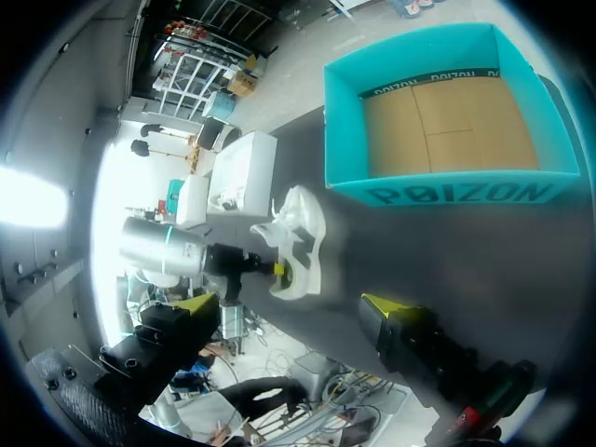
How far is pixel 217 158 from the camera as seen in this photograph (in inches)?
33.86

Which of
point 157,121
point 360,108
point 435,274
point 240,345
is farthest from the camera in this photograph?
point 157,121

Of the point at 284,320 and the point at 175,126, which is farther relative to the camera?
the point at 175,126

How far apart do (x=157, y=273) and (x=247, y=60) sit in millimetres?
3554

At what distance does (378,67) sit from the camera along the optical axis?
0.28 m

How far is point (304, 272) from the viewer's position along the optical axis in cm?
44.8

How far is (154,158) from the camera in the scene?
3.48m

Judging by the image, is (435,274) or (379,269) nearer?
(435,274)

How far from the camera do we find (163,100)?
9.750 feet

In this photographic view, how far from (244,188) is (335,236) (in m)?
0.37

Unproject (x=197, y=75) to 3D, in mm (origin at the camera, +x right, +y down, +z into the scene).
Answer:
(-1950, -3083, 2858)

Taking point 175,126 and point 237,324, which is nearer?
point 237,324

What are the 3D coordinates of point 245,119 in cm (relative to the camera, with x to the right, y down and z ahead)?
(-73.9, -166.5, 274.6)

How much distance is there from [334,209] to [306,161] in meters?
0.18

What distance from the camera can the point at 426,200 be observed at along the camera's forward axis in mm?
276

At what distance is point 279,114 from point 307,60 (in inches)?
33.39

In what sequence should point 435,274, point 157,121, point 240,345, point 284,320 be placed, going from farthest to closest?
point 157,121 > point 240,345 > point 284,320 > point 435,274

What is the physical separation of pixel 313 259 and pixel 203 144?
5.451ft

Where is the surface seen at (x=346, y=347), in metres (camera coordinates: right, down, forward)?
(0.131, 0.295, 0.391)

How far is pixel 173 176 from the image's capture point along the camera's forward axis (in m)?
3.85

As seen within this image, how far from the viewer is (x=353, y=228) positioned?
1.389ft

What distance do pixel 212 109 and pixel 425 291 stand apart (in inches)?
155.67

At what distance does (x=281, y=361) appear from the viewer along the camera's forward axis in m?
1.64
